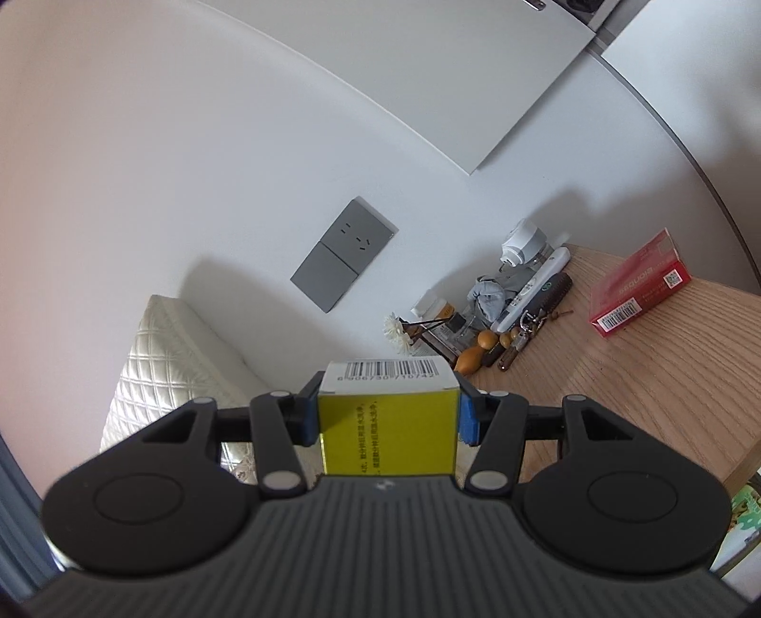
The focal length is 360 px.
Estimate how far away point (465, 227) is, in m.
0.528
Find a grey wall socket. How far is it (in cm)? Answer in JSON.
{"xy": [357, 235], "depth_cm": 55.6}
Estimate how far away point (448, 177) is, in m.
0.517
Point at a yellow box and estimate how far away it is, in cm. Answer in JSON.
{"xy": [386, 415], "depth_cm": 11.0}
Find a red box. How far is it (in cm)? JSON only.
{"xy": [654, 273], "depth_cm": 19.1}
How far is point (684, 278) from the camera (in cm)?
17.6
